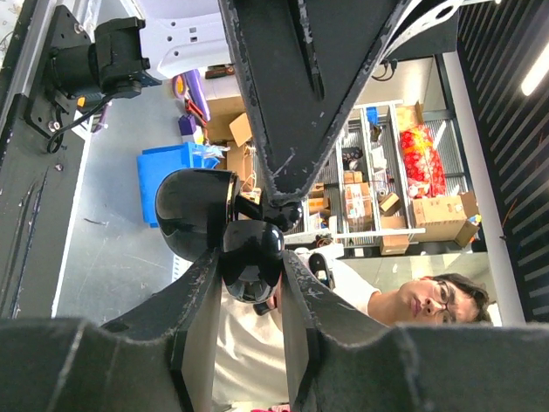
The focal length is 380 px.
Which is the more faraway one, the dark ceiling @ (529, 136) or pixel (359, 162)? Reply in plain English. Of the dark ceiling @ (529, 136) and pixel (359, 162), the more distant from the viewpoint is pixel (359, 162).
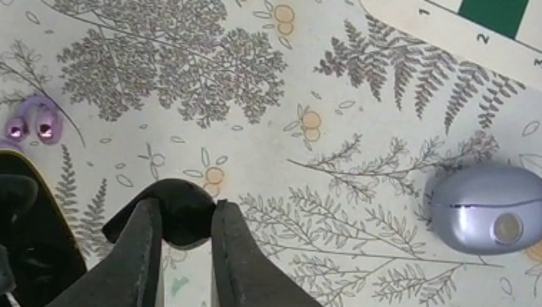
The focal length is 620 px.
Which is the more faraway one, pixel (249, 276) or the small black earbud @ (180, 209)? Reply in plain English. Of pixel (249, 276) and the small black earbud @ (180, 209), the more distant from the viewpoint is the small black earbud @ (180, 209).
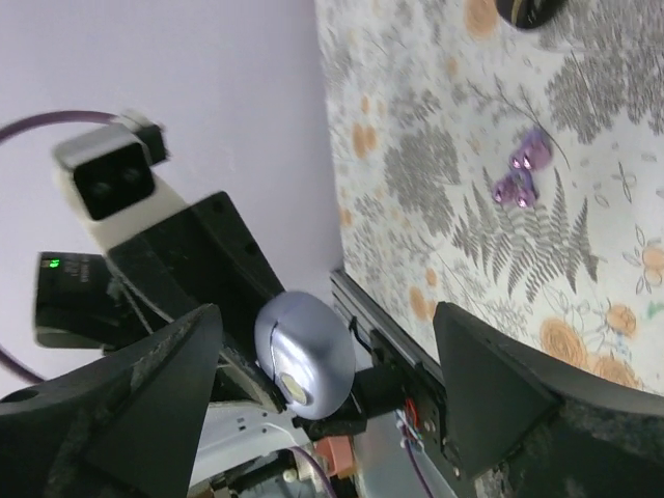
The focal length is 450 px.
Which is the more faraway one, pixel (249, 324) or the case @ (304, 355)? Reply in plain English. Of pixel (249, 324) and the case @ (304, 355), the more distant from the viewpoint is pixel (249, 324).
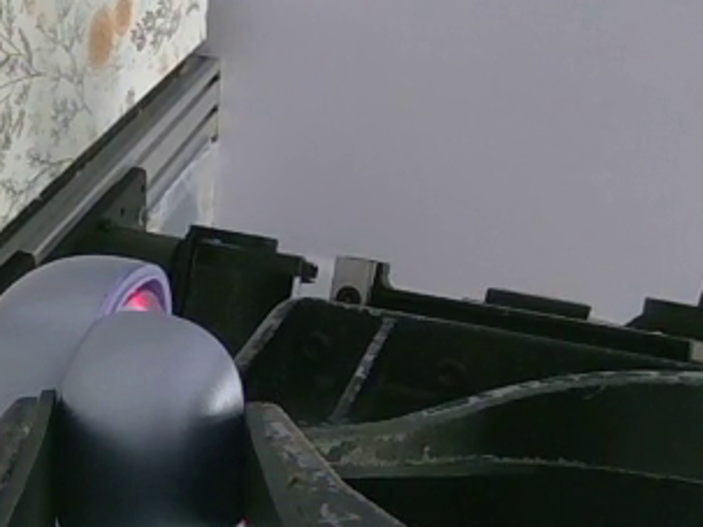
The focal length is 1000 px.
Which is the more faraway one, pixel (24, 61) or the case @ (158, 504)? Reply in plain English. Of pixel (24, 61) and the case @ (158, 504), the more distant from the viewpoint is pixel (24, 61).
